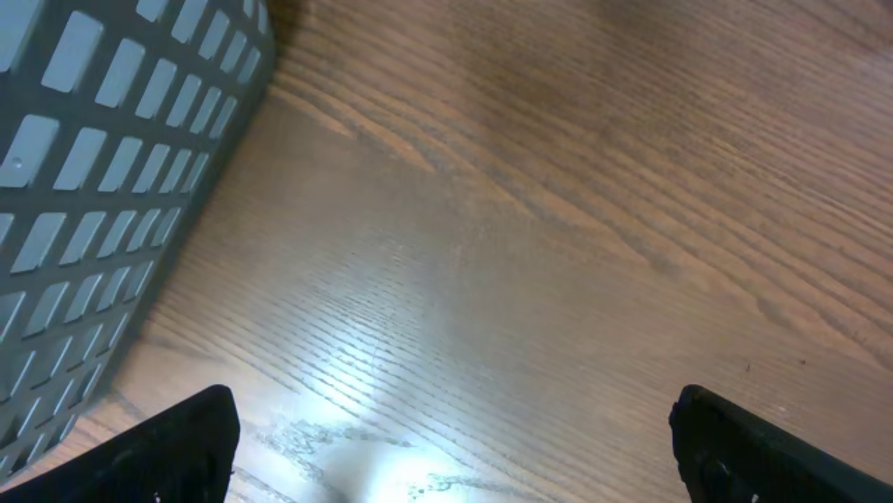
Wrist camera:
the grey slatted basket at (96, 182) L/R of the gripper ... Left.
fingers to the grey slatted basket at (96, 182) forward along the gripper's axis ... 4.3 in.
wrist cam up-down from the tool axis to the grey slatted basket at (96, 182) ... Up: 0.6 in.
